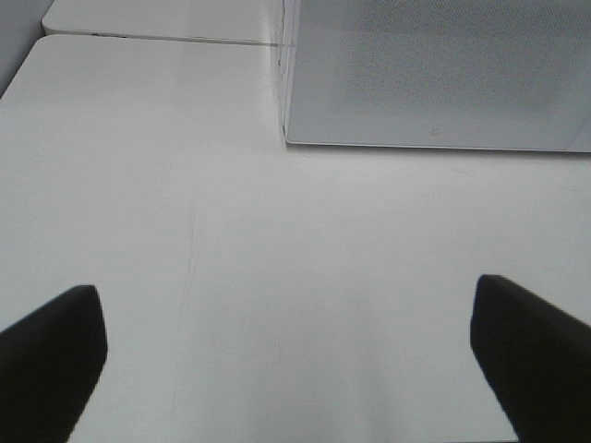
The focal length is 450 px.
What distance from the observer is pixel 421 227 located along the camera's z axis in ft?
1.566

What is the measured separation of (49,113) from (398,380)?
0.496 m

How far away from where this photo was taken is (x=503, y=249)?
465mm

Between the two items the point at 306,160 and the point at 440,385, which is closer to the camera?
the point at 440,385

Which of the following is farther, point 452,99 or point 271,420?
point 452,99

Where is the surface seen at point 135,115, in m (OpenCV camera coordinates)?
(-0.197, -0.107, 0.570)

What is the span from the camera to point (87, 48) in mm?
664

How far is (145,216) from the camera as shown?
463 millimetres

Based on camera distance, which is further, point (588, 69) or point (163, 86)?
point (163, 86)

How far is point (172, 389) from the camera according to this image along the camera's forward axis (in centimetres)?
35.2

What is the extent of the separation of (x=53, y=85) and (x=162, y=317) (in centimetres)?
38.4

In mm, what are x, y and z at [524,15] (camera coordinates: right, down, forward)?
(219, -177, 437)

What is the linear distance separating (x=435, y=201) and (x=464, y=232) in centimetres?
4.7

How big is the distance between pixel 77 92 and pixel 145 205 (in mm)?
226

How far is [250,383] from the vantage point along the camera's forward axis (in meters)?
0.358

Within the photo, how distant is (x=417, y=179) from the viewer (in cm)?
52.5

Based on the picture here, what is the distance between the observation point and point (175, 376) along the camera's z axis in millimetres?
358

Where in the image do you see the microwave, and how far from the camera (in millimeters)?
[434, 75], 479 millimeters
